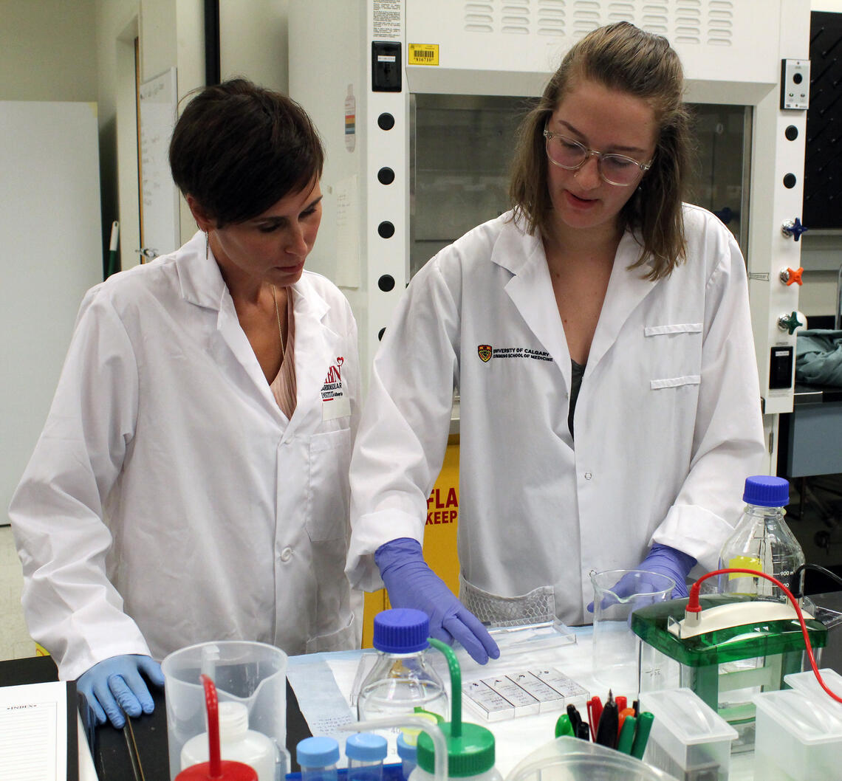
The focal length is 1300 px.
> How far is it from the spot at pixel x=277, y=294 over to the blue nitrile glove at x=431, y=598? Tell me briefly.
About 0.52m apart.
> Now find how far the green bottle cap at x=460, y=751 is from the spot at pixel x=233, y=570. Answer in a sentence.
I get 0.63m.
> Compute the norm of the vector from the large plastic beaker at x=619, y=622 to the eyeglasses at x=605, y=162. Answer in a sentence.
That's roughly 0.56m.
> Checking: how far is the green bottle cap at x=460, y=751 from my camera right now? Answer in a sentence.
I'd say 1.08m.
